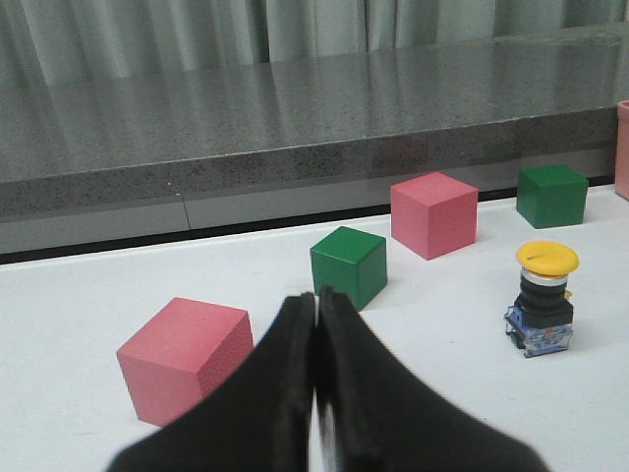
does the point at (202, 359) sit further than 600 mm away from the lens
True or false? False.
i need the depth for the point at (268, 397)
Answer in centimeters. Roughly 7.2 cm.
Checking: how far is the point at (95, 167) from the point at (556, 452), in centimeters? Roughly 47.6 cm.
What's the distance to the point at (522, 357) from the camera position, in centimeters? Roughly 34.4 cm.
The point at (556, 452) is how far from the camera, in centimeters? Roughly 27.6 cm.
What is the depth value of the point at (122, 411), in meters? Roughly 0.336 m.
